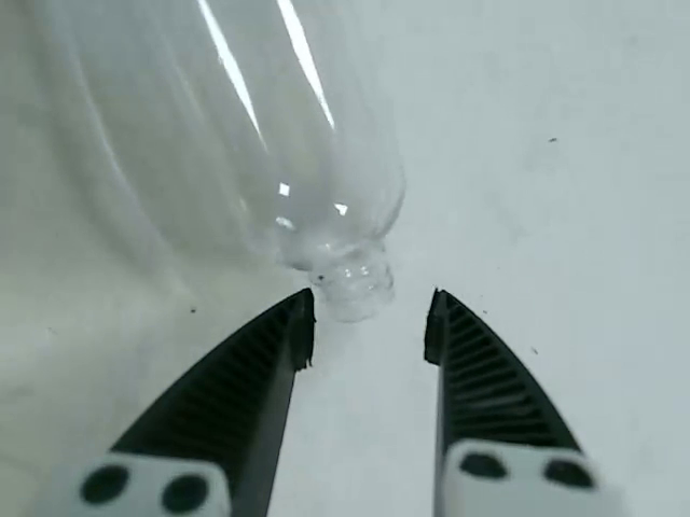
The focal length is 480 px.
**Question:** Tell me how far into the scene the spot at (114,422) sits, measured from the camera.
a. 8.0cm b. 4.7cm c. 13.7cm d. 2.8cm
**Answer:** c. 13.7cm

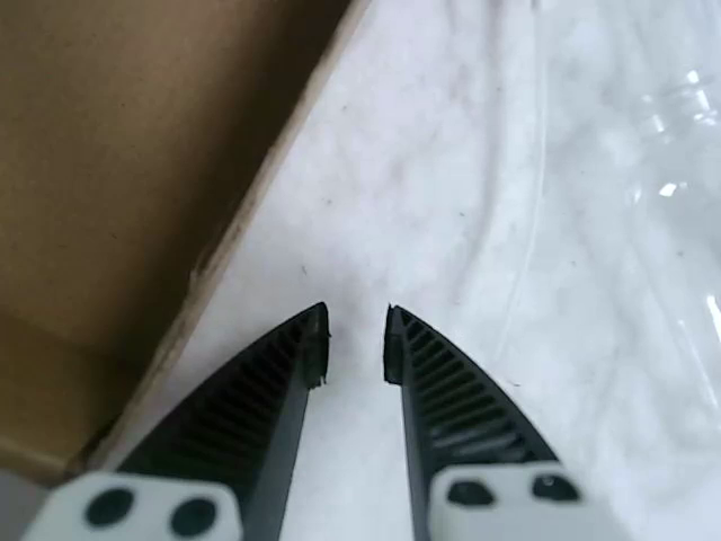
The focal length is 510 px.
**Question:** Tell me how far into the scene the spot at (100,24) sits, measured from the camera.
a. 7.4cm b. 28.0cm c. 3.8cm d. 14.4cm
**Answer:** d. 14.4cm

